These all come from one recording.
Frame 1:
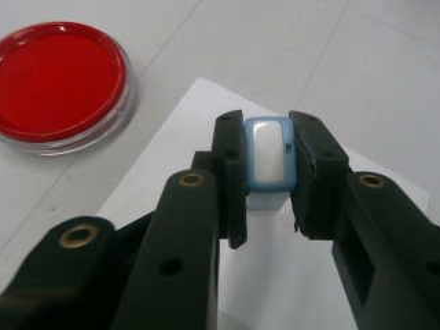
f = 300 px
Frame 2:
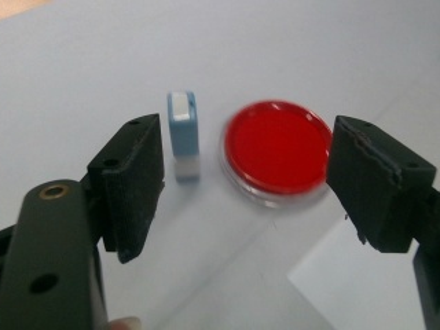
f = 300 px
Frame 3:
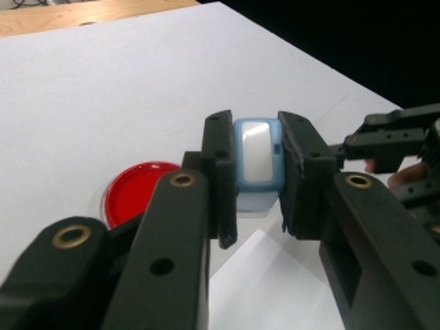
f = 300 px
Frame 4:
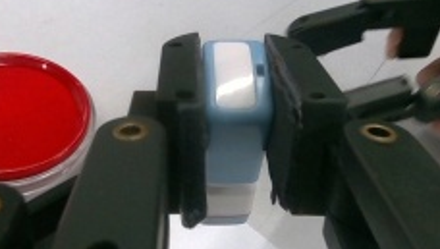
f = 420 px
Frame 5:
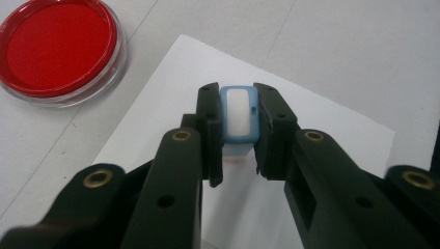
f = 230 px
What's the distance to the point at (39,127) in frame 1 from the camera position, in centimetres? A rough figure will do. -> Approximately 15 cm.
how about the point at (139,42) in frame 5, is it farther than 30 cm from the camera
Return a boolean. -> False
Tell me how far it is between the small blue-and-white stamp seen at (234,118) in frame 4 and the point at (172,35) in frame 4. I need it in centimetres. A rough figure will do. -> 20 cm
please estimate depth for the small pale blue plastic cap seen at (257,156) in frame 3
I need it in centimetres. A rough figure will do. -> It's about 10 cm away.
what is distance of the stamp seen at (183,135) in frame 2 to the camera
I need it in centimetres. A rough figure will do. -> Looks like 18 cm.
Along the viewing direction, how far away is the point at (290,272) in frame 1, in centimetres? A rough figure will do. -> Maybe 14 cm.
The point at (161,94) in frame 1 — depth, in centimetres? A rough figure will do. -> Close to 18 cm.
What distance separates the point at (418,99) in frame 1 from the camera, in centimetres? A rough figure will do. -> The camera is 18 cm from the point at (418,99) in frame 1.
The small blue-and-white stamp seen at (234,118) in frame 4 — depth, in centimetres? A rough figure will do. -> 10 cm or so.
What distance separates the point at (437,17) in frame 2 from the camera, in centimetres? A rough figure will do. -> About 31 cm.
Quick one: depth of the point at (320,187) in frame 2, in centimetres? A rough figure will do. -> The camera is 18 cm from the point at (320,187) in frame 2.
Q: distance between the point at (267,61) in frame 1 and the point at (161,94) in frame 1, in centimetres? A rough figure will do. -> It comes to 7 cm.
